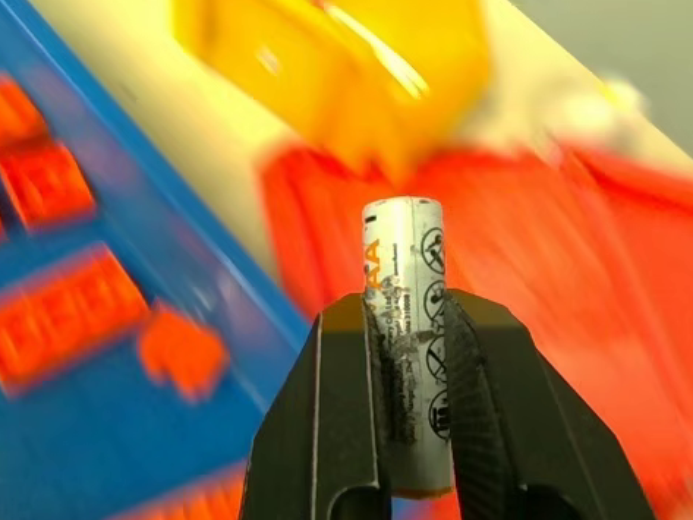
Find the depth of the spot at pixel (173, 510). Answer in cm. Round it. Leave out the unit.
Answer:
19
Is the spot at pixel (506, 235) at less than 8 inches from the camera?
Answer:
No
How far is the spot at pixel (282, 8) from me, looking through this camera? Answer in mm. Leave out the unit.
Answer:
261
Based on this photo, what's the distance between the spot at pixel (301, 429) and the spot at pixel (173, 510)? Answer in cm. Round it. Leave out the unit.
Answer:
16
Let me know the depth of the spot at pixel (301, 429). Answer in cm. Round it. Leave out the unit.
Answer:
6
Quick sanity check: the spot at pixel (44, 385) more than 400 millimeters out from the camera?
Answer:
No
